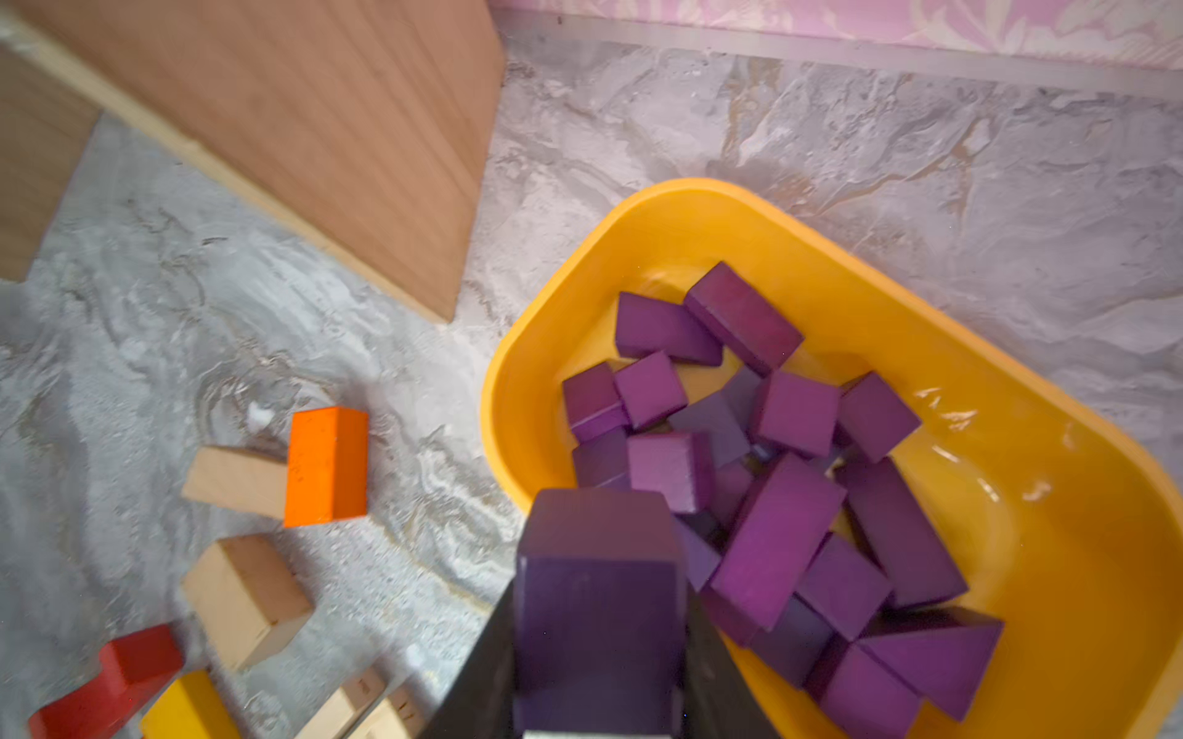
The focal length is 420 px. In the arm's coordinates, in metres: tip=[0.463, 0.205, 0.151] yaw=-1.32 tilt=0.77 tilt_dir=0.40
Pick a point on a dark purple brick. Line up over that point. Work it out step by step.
Dark purple brick: at (597, 575)
Where the gripper would land: (593, 599)
Error right in the picture ≈ 0.004 m
Error up in the picture ≈ 0.008 m
Picture right, in the arm's axes = (cos(yaw), sin(yaw)) = (cos(-1.32), sin(-1.32)) = (0.248, -0.969)
Picture up, in the arm's axes = (-sin(yaw), cos(yaw)) = (0.969, 0.248)
Move = error right × picture right + error up × picture up = 0.004 × (0.248, -0.969) + 0.008 × (0.969, 0.248) = (0.009, -0.002) m
Target = tip + move = (0.463, 0.205) + (0.009, -0.002) = (0.472, 0.203) m
Length of the move = √(0.009² + (-0.002)²) = 0.009 m
Already lined up (within 0.02 m)? 0.009 < 0.02, so yes
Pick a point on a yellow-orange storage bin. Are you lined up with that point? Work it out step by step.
Yellow-orange storage bin: at (1056, 575)
Where the gripper would land: (593, 599)
Error right in the picture ≈ 0.177 m
Error up in the picture ≈ -0.006 m, after correcting for the viewing angle (in raw pixels, the point is above the landing spot)
Picture right, in the arm's axes = (cos(yaw), sin(yaw)) = (cos(-1.32), sin(-1.32)) = (0.248, -0.969)
Picture up, in the arm's axes = (-sin(yaw), cos(yaw)) = (0.969, 0.248)
Move = error right × picture right + error up × picture up = 0.177 × (0.248, -0.969) + (-0.006) × (0.969, 0.248) = (0.038, -0.173) m
Target = tip + move = (0.463, 0.205) + (0.038, -0.173) = (0.501, 0.032) m
Length of the move = √(0.038² + (-0.173)²) = 0.177 m
Lined up (within 0.02 m)? 0.177 ≥ 0.02, so no
